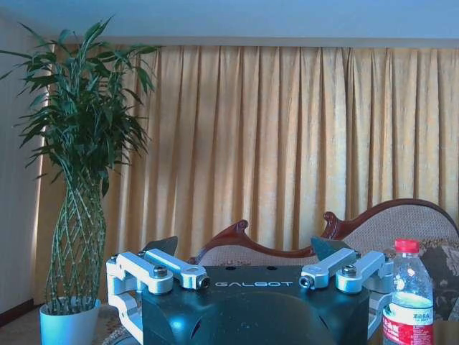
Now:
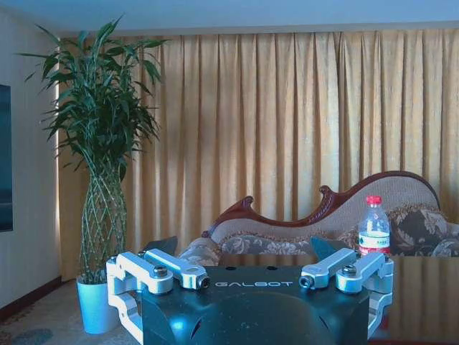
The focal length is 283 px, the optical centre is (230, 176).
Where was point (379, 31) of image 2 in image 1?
[391, 49]
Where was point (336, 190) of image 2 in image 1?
[342, 218]
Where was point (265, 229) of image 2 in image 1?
[259, 259]
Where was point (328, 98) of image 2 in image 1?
[335, 117]
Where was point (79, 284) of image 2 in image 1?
[43, 315]
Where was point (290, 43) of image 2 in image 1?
[295, 57]
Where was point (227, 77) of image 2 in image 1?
[227, 91]
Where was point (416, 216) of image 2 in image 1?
[436, 253]
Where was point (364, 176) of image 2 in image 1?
[374, 203]
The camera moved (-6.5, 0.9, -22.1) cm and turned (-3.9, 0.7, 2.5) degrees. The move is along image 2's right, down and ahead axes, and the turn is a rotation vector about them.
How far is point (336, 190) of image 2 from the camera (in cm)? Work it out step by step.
Same point in image 1: (342, 218)
Lens distortion: small
Without the rotation = (342, 218) rotated by (3.9, -0.7, -2.5) degrees = (339, 194)
Shift in y = 194 - 190 = 4 px, too small to triangulate
Depth by eye ≈ 247.8 cm
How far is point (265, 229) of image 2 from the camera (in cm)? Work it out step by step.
Same point in image 1: (259, 259)
Lens distortion: small
Without the rotation = (259, 259) rotated by (3.9, -0.7, -2.5) degrees = (258, 237)
Shift in y = 237 - 229 = 8 px, too small to triangulate
Depth by eye ≈ 197.9 cm
